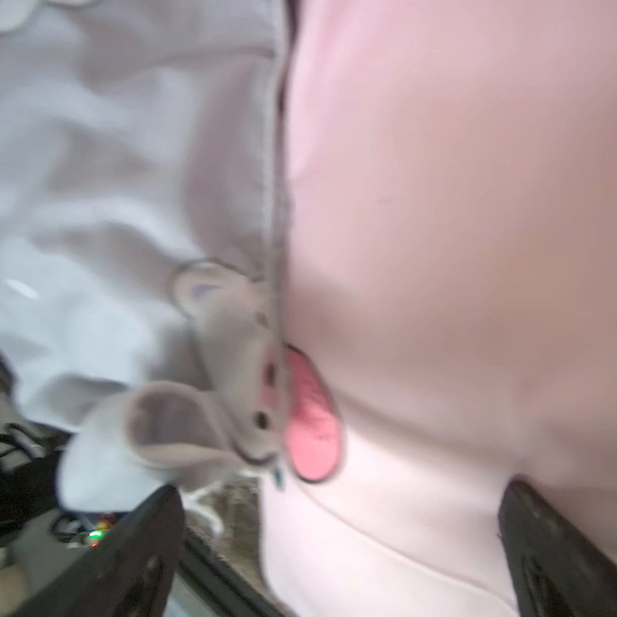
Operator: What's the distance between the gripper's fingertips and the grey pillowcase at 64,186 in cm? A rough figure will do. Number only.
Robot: 12
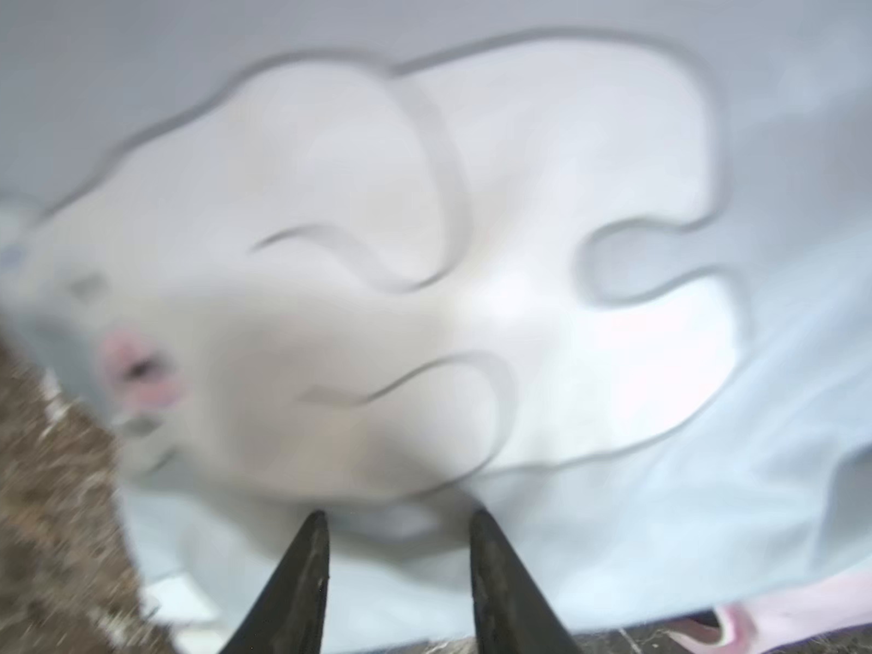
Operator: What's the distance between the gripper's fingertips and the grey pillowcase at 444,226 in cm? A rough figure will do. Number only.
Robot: 7
